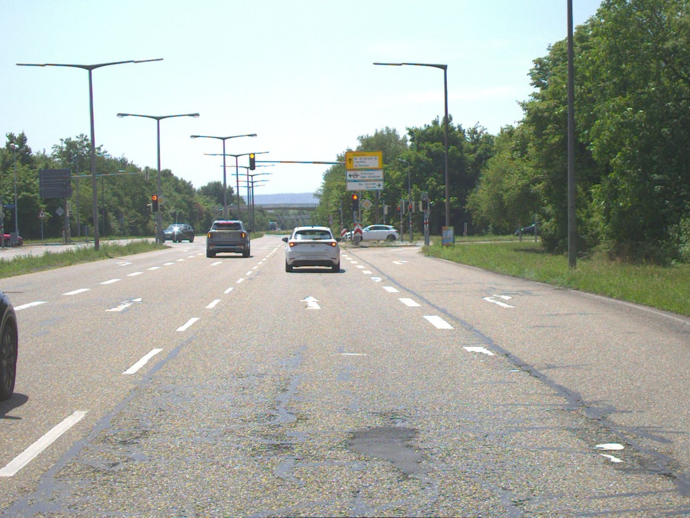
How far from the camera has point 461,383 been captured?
44.8ft

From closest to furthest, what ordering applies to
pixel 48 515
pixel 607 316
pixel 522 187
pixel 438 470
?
pixel 48 515, pixel 438 470, pixel 607 316, pixel 522 187

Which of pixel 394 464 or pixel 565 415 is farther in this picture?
pixel 565 415

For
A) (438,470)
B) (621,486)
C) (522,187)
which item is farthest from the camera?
(522,187)

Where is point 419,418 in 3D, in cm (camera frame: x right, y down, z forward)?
(57, 121, 1131)

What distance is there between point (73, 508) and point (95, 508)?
12cm

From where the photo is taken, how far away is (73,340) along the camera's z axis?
18.4 metres

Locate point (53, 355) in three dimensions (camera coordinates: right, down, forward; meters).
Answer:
(-3.23, 1.07, 16.43)

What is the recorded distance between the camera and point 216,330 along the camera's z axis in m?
20.1

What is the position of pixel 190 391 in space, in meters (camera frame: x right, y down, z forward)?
(-1.37, 1.17, 13.13)

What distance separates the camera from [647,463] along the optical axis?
934 centimetres

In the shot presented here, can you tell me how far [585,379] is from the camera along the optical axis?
13906 millimetres

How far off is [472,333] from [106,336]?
4.79 meters

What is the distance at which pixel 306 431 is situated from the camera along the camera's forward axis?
1059 centimetres

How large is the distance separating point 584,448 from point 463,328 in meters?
10.5

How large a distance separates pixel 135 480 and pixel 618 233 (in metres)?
44.2

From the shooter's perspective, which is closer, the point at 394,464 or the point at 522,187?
the point at 394,464

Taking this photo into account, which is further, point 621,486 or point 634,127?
point 634,127

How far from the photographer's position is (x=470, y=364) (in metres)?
15.5

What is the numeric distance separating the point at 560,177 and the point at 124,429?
2032 inches

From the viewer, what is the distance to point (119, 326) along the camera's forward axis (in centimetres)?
2112

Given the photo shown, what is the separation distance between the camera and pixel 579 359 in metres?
15.9

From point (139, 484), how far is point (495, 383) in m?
5.65
